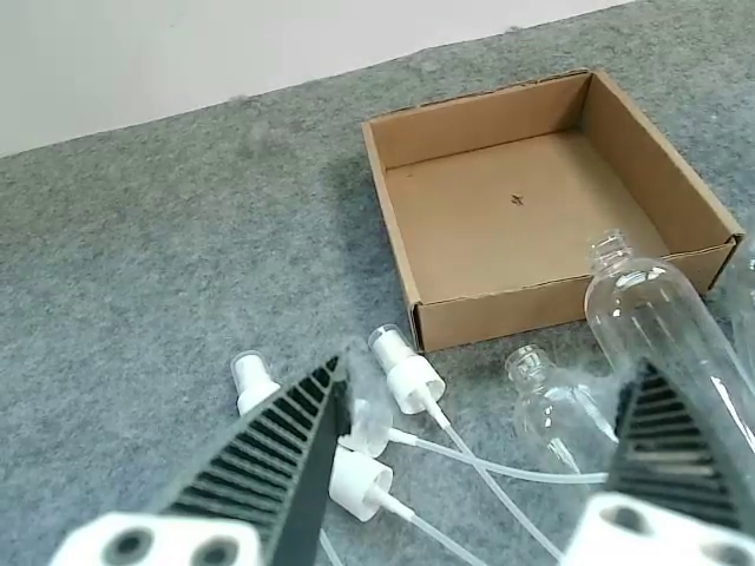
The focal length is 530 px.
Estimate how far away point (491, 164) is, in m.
0.34
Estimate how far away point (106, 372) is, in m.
0.28
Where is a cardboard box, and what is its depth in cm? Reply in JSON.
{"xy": [395, 225], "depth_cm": 26.7}
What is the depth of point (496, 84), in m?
0.41
